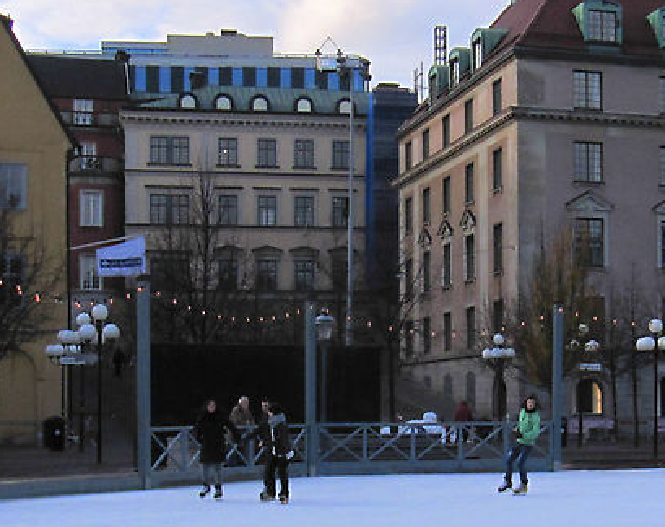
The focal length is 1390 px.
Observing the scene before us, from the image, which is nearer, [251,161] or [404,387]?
[404,387]

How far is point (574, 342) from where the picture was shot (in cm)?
4397

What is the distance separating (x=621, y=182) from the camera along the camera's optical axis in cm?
5856

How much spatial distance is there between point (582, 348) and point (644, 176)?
18499mm

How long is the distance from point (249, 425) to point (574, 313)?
2055 centimetres

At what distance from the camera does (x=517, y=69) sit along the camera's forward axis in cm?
5716

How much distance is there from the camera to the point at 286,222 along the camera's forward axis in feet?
253

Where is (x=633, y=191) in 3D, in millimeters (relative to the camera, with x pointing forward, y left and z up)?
(58763, -12637, 3040)

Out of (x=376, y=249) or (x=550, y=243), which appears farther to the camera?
(x=376, y=249)

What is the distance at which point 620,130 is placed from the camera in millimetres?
58795

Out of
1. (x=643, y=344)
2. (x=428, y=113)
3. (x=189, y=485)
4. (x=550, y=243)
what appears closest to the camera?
(x=189, y=485)

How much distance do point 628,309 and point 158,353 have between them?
2640 cm

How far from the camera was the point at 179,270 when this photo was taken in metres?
54.9

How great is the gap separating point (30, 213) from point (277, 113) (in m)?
36.6

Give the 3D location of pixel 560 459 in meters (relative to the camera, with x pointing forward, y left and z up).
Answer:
(34.53, -5.63, -4.85)

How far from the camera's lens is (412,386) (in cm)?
6173

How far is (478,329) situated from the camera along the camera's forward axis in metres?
60.1

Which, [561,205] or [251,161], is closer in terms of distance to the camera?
[561,205]

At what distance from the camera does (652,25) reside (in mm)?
60587

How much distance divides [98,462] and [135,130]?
4973cm

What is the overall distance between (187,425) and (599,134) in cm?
3357

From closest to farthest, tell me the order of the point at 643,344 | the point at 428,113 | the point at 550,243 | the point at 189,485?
1. the point at 189,485
2. the point at 643,344
3. the point at 550,243
4. the point at 428,113

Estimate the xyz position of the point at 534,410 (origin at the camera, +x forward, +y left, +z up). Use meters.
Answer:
(24.16, -3.49, -2.55)
